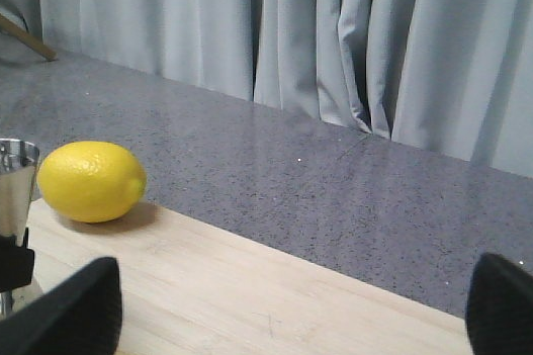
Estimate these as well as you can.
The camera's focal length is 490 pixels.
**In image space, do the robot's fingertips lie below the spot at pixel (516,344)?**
no

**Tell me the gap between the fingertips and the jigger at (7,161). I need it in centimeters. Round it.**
22

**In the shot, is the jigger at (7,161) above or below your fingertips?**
above

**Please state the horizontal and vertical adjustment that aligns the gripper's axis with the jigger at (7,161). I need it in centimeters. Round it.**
16 left / 3 down

